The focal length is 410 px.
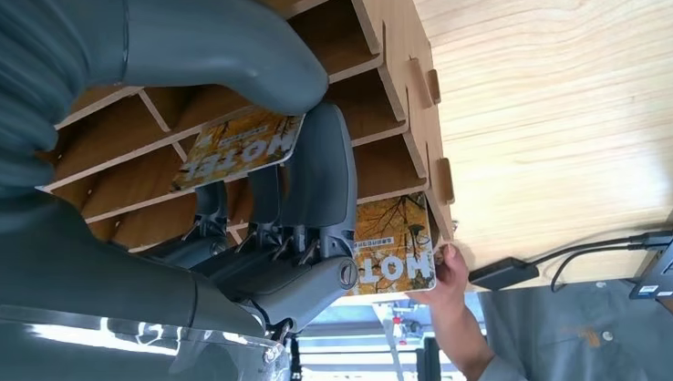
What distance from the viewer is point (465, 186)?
0.382m

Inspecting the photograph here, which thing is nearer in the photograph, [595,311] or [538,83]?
[538,83]

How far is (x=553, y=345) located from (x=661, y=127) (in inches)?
20.40

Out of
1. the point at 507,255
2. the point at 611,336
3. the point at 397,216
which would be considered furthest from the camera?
the point at 611,336

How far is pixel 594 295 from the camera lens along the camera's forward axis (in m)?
0.753

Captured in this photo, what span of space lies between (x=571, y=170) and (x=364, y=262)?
0.259 meters

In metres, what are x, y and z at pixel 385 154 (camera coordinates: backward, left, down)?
(-0.179, -0.021, -0.016)

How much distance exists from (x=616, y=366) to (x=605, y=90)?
2.031 ft

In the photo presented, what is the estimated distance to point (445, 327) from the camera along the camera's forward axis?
60.2 centimetres

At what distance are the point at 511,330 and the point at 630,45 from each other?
24.38 inches

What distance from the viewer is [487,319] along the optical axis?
79.5 centimetres

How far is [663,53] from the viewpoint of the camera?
0.253m

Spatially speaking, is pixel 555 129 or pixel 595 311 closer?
pixel 555 129

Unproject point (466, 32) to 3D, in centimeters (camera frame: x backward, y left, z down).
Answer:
(-24.6, -7.7, -9.4)

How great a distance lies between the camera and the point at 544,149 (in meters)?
0.332

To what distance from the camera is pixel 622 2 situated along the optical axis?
226 millimetres

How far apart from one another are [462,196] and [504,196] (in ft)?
0.127

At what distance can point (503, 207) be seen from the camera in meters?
0.408

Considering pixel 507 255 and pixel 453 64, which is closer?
pixel 453 64

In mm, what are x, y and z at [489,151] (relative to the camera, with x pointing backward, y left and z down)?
(-337, -124, -32)

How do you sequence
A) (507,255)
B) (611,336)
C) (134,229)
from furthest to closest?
(611,336) → (507,255) → (134,229)

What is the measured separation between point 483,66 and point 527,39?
0.028 m

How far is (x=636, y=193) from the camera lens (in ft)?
1.240
